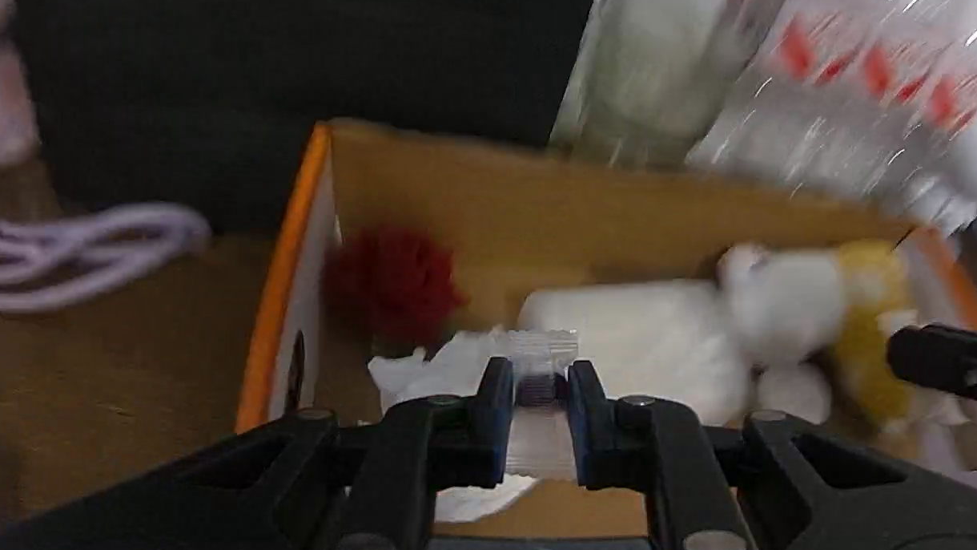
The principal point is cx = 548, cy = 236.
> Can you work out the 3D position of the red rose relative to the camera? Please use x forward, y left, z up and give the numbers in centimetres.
(23.1, 6.2, -2.1)
